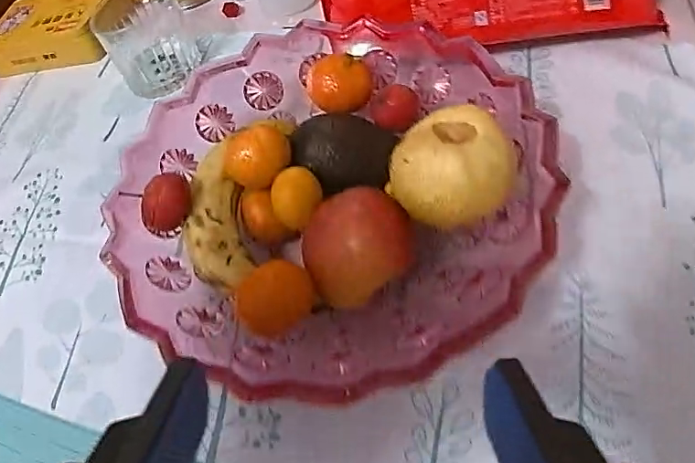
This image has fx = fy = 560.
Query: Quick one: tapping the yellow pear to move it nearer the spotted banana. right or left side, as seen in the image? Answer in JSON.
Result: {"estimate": "right"}
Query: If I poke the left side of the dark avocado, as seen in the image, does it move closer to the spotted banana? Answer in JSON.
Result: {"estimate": "no"}
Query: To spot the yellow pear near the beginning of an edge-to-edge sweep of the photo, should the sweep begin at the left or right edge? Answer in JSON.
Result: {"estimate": "right"}
